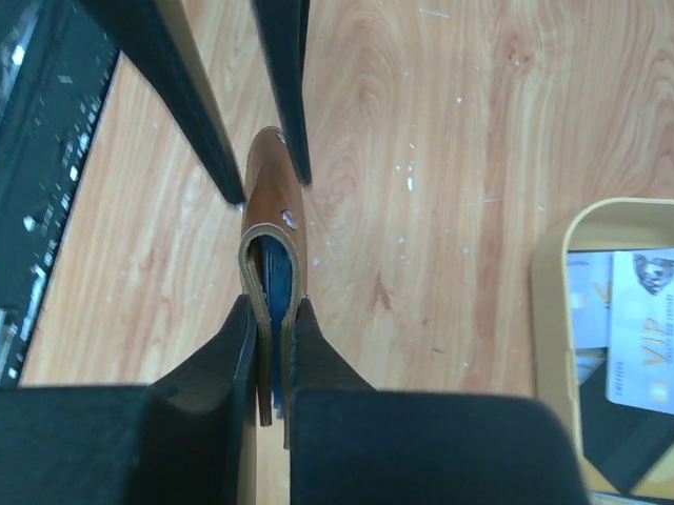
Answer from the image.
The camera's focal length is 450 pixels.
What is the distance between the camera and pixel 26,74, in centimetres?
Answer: 29.3 cm.
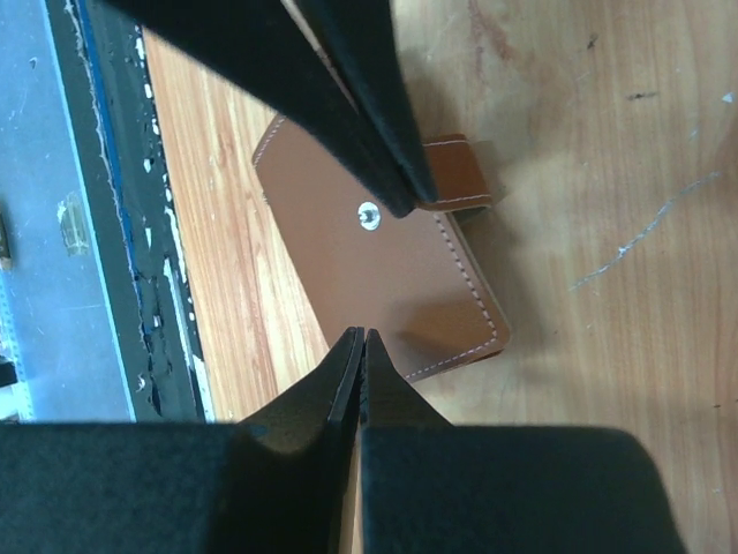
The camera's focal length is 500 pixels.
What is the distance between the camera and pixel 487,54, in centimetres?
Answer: 13.9 cm.
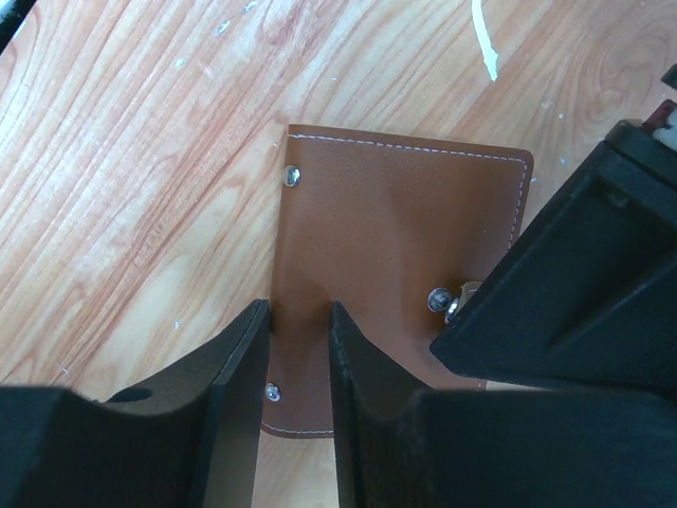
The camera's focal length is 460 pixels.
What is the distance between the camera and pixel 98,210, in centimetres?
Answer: 13.8 cm.
